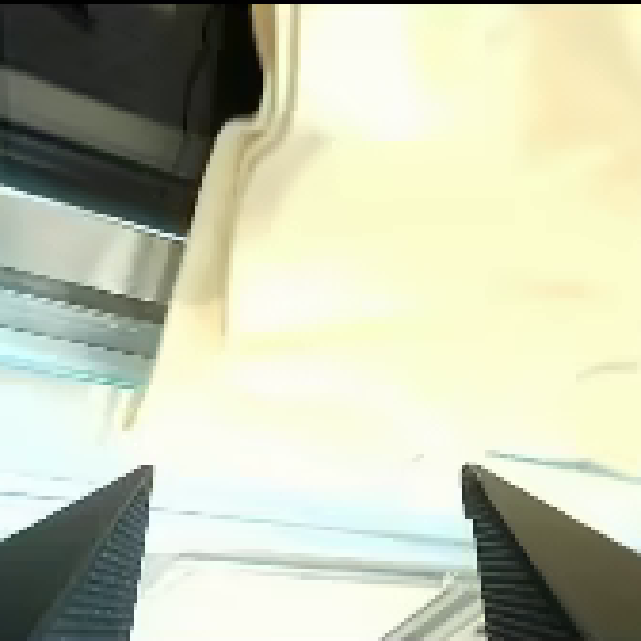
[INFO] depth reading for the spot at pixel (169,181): 9.1 inches.
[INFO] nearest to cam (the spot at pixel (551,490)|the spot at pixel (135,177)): The spot at pixel (135,177).
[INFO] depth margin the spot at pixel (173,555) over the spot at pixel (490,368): 2.4 inches.
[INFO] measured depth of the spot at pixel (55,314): 10.0 inches.
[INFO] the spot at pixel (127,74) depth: 8.0 inches.
